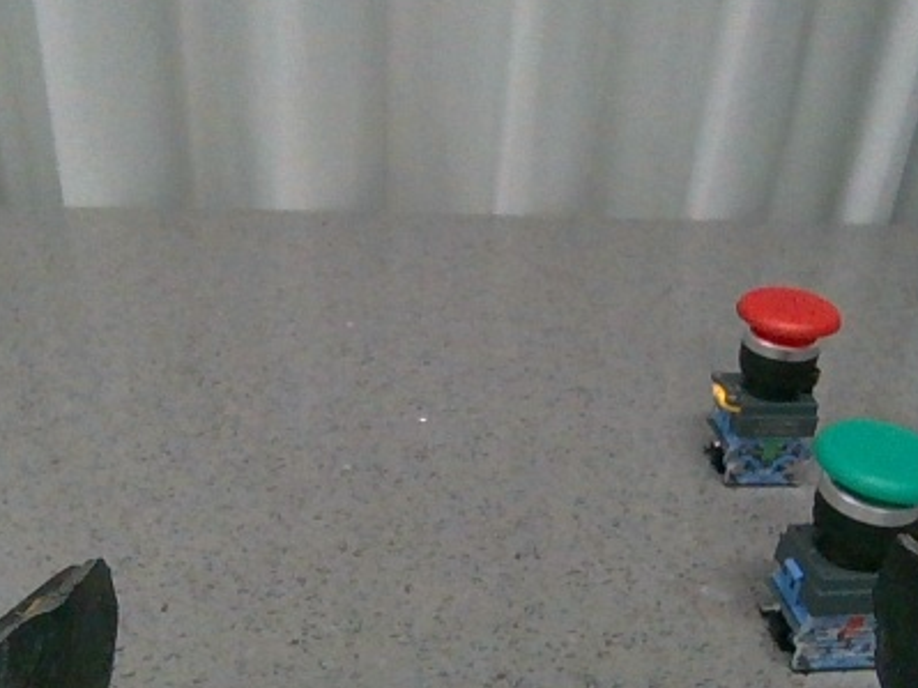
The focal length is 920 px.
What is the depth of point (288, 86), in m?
0.616
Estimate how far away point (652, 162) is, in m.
0.653
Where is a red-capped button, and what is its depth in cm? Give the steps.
Position in the image: (788, 316)
Edge pixels: (741, 316), (838, 316)
Apparent size = 838 − 741 = 97 px
Real size ≈ 3.5 cm
Depth = focal length × real size / apparent size = 920 × 3.5 / 97 = 33.2 cm
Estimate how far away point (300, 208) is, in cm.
66.2
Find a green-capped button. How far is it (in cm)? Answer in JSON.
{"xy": [889, 465], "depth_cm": 25.2}
